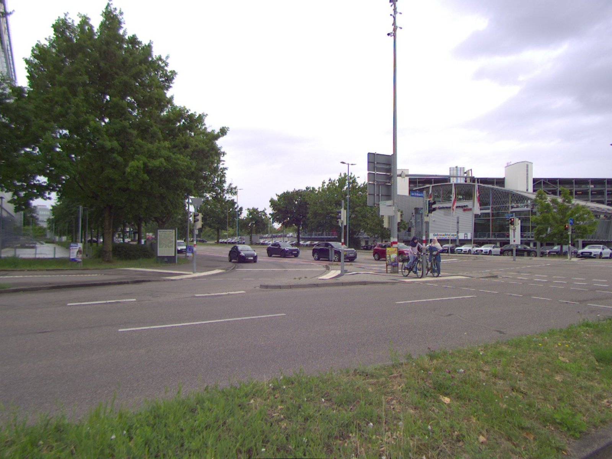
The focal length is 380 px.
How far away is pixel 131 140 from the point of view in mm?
21558

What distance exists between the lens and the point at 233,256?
31.7 metres

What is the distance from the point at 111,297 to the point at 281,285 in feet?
15.3

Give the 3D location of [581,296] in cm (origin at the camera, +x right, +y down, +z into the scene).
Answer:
(749, 175, 1056)

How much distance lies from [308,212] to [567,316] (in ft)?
189

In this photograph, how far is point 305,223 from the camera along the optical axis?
7237cm

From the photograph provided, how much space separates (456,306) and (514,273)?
35.6 ft

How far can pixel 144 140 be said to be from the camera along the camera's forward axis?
24.6 m

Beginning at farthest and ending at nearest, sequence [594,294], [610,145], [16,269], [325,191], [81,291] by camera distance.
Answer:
[325,191]
[610,145]
[16,269]
[594,294]
[81,291]

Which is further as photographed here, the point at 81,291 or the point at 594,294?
the point at 594,294

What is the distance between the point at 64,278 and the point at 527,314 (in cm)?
1365

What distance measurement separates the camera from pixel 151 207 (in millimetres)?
25362

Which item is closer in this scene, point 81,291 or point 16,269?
point 81,291

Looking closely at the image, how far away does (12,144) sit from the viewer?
63.0 feet

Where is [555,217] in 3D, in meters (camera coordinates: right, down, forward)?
(25.57, -1.13, 39.85)

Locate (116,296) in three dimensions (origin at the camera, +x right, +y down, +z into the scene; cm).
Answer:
(-468, 159, 910)

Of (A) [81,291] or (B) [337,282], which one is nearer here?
(A) [81,291]

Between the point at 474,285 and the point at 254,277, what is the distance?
25.8 ft

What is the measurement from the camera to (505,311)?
781 cm

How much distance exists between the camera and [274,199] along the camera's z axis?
7163 cm

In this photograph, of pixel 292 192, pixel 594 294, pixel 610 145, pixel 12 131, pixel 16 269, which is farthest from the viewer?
pixel 292 192

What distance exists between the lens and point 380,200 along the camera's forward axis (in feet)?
66.4

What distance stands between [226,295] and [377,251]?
24.0 meters
